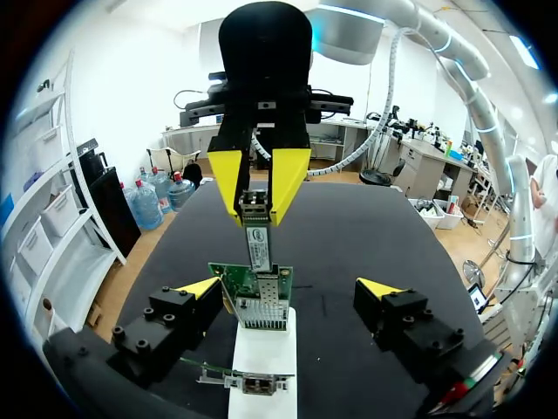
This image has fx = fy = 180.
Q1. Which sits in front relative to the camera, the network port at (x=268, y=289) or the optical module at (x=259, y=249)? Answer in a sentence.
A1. In the depth comparison of the network port at (x=268, y=289) and the optical module at (x=259, y=249), the closer one is the optical module.

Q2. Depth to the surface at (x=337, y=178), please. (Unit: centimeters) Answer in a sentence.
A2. In camera coordinates, the surface at (x=337, y=178) has a depth of 245.6 cm.

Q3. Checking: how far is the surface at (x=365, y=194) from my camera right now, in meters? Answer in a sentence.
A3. The surface at (x=365, y=194) appears at a camera distance of 0.533 m.

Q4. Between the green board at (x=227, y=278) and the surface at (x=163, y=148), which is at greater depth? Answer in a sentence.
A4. Seen from the camera, of the green board at (x=227, y=278) and the surface at (x=163, y=148) the further one is the surface at (x=163, y=148).

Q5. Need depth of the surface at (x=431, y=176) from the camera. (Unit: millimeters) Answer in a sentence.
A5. The depth of the surface at (x=431, y=176) is 1469 mm.

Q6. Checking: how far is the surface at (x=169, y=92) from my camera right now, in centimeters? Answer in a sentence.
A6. The distance between the lens and the surface at (x=169, y=92) is 185.0 cm.

